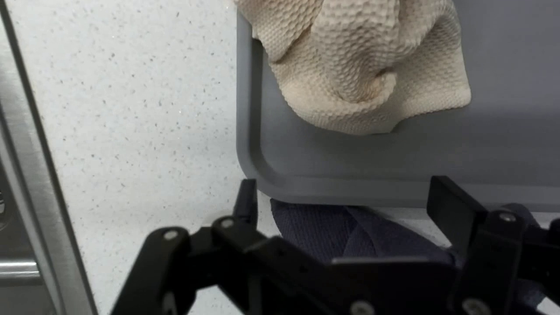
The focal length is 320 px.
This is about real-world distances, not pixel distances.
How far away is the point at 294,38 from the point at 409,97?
0.116 meters

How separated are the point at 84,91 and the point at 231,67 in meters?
0.128

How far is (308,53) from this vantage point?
25.6cm

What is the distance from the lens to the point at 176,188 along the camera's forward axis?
0.310 metres

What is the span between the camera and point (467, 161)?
0.307 meters

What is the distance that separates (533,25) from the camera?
0.263 meters

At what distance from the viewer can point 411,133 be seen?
0.970 feet

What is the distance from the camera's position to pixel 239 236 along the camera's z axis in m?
0.105

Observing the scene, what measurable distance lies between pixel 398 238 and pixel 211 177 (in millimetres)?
195

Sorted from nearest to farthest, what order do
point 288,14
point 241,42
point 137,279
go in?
point 137,279
point 288,14
point 241,42

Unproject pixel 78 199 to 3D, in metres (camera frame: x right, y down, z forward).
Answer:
(-0.200, 0.045, 0.313)

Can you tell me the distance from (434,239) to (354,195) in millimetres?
115

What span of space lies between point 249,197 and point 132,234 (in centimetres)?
24.6

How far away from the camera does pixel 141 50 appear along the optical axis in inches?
10.41

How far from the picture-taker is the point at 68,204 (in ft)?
1.030

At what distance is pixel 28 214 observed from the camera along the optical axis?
0.314 meters

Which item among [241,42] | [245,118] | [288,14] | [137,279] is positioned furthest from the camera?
[245,118]

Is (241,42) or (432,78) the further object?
(432,78)

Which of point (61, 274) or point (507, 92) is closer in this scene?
point (507, 92)

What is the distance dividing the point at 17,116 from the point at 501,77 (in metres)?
0.424

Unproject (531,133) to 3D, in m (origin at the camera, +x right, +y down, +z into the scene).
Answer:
(0.232, -0.019, 0.298)

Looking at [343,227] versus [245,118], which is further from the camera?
[343,227]

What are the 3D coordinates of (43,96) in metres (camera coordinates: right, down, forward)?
(-0.207, -0.049, 0.276)
